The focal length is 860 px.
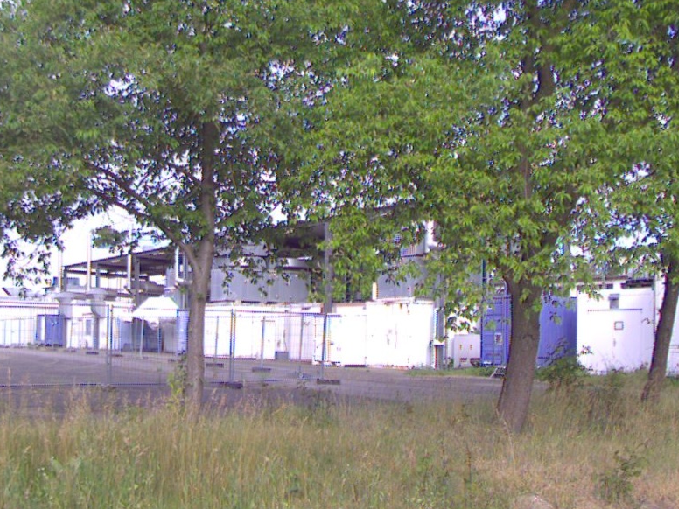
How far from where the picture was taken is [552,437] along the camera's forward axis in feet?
28.7

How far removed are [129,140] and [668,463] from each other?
6064 millimetres

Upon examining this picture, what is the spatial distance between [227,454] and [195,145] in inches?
173

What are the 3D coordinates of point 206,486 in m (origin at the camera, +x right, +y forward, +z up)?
(-0.93, 5.84, -1.55)

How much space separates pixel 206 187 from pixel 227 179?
0.90 feet

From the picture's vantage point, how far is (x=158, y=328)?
5888 centimetres

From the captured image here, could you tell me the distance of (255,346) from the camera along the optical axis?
4534 centimetres

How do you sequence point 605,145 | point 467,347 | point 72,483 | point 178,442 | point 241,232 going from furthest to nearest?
point 467,347
point 241,232
point 605,145
point 178,442
point 72,483

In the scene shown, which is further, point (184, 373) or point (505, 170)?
point (505, 170)

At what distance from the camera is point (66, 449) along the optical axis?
6156 mm

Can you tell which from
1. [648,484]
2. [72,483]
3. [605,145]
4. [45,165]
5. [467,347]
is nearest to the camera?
[72,483]

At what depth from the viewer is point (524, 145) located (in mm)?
8957

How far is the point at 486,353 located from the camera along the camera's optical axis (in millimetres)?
33081

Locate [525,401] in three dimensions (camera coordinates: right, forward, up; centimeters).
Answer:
(251, 1205, -195)

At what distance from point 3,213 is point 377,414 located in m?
5.01

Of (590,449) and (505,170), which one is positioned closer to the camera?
(590,449)

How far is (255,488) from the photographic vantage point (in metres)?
5.95

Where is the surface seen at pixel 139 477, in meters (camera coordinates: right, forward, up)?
(-1.34, 5.54, -1.43)

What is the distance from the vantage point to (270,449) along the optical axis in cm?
720

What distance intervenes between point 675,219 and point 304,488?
4.76 m

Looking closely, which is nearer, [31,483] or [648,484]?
[31,483]

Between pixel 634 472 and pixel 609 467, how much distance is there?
0.75 ft

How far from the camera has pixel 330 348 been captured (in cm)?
3856
